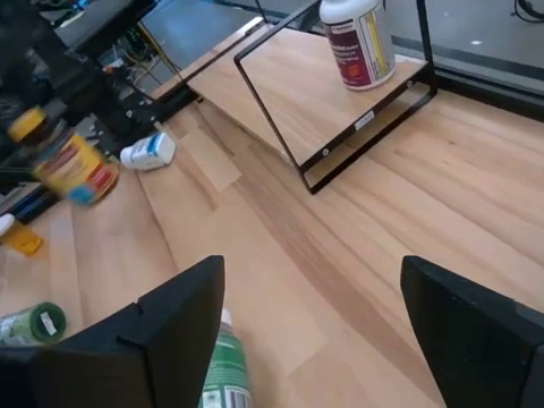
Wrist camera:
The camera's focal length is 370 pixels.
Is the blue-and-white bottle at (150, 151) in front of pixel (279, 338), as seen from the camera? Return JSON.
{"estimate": false}
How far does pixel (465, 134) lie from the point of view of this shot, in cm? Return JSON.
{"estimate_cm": 38.5}
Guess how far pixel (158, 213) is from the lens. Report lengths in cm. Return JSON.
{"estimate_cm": 54.3}
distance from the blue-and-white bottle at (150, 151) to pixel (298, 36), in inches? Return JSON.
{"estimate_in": 12.2}
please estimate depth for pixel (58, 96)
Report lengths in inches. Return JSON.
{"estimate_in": 25.1}
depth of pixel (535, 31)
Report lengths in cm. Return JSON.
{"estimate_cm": 168.9}
